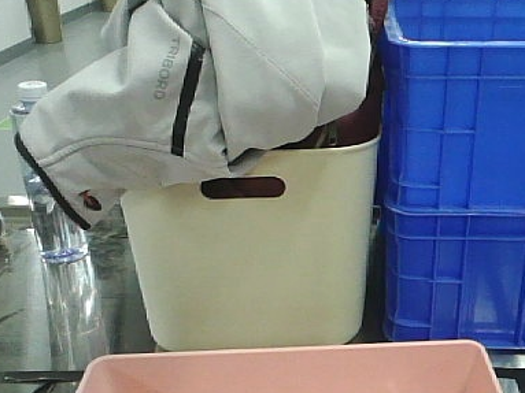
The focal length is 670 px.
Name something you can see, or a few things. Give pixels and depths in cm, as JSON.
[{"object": "cream plastic basket", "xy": [292, 270], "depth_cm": 66.3}, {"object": "dark red garment", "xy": [363, 126], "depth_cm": 64.1}, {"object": "grey jacket", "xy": [228, 40], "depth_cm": 48.4}]
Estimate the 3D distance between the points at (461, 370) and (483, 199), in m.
0.169
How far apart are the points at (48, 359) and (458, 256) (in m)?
0.445
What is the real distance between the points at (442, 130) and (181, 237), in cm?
26.2
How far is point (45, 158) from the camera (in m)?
0.512
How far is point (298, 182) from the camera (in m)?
0.618
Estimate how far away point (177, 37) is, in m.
0.489
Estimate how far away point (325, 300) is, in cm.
67.9
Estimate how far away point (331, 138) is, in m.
0.614
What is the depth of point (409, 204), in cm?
64.9
